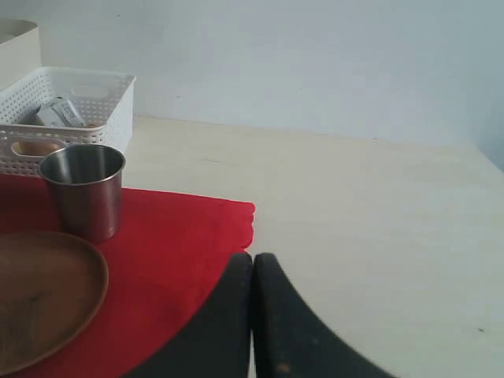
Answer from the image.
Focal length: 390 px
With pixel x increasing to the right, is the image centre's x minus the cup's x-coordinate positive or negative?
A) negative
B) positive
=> B) positive
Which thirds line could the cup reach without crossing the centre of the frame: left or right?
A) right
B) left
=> B) left
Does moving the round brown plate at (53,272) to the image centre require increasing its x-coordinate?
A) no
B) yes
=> B) yes
